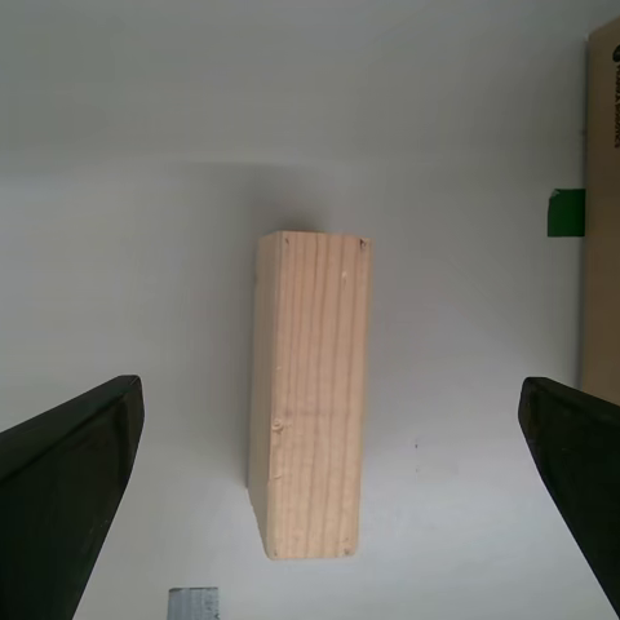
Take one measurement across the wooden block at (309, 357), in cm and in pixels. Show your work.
Physical size ≈ 12.2 cm
Opposite edges: (302, 557), (314, 233)
Apparent size = sqrt((314 - 302)^2 + (557 - 233)^2) = 324 px
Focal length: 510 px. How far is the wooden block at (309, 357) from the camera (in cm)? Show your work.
Distance = focal length * physical size / apparent size = 510 * 12.2 / 324 = 19.2 cm
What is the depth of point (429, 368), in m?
0.26
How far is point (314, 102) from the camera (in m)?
0.24
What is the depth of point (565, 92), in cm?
26.2
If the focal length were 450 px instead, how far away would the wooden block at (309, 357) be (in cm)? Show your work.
Distance = focal length * physical size / apparent size = 450 * 12.2 / 324 = 16.9 cm
